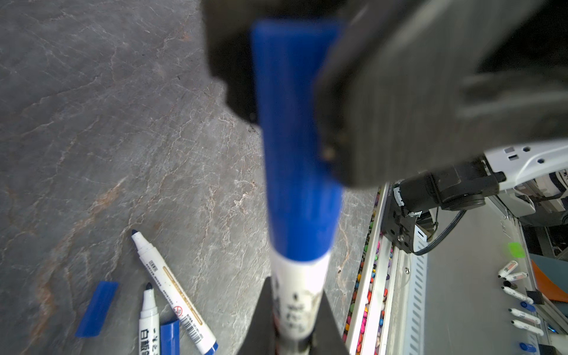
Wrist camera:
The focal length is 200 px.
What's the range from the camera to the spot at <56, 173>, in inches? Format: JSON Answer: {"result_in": 7.0}
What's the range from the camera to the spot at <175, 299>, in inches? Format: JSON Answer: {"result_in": 6.9}
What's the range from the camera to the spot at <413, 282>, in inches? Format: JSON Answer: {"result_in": 13.3}
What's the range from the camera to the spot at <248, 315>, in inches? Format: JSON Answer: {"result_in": 8.2}
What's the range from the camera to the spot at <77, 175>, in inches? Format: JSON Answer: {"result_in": 7.2}
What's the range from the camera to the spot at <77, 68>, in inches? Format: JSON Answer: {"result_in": 8.4}
